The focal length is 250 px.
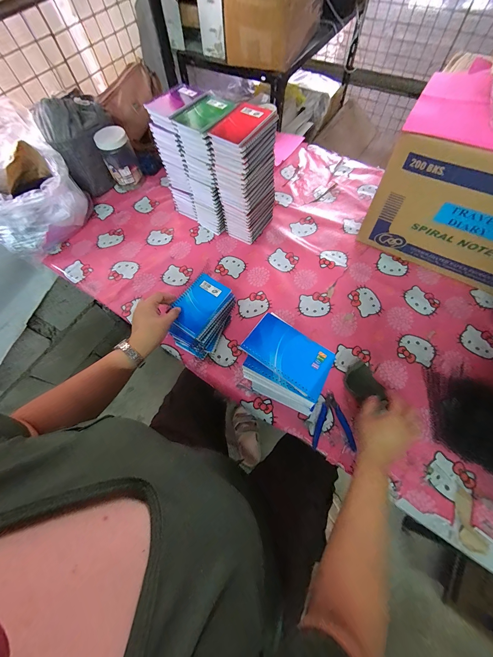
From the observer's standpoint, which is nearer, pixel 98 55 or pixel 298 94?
pixel 98 55

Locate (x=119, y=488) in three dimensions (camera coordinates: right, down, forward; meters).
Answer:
(-0.118, 0.149, 0.237)

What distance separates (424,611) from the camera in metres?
0.846

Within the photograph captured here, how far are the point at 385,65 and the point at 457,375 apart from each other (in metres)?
1.661

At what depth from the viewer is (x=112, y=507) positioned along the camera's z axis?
8.90 inches

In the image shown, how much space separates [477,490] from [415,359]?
10.09 inches

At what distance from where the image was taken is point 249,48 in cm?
85.3

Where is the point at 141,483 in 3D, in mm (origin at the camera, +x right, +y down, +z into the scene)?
(-102, 151, 247)

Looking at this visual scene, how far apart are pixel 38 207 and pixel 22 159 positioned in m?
0.165

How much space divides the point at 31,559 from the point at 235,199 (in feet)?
2.245

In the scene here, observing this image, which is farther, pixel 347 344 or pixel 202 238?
pixel 202 238

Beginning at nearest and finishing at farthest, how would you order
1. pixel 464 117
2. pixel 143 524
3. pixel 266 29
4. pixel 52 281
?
pixel 143 524
pixel 464 117
pixel 266 29
pixel 52 281

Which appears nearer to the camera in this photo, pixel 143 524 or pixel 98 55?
pixel 143 524

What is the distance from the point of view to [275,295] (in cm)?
67.8

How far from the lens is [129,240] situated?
0.796 metres

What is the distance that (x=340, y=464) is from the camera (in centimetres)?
49.8

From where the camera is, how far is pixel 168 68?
3.056ft

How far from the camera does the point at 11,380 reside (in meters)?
0.960

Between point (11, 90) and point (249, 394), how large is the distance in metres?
1.072

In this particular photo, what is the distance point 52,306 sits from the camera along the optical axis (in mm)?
1016

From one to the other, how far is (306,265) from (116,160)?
0.696 m

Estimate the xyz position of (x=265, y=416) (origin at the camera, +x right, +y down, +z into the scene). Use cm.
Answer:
(4.0, 19.1, 55.2)

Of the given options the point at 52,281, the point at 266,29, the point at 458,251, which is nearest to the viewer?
the point at 458,251
